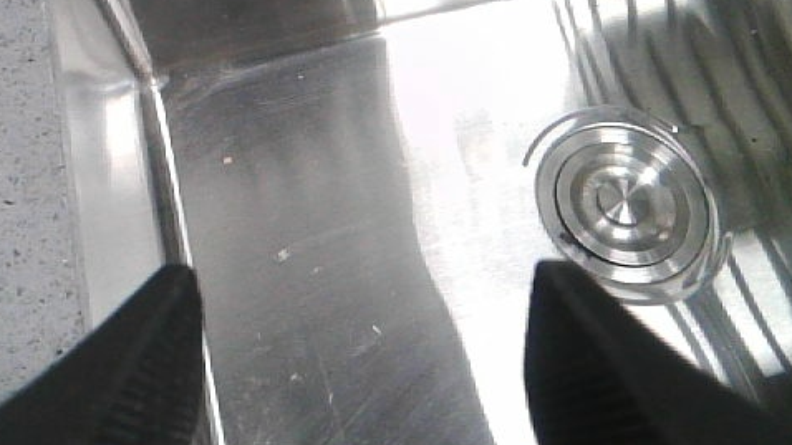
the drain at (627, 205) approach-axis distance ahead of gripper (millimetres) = 362
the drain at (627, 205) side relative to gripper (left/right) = right
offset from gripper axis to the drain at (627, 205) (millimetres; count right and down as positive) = 172, 175
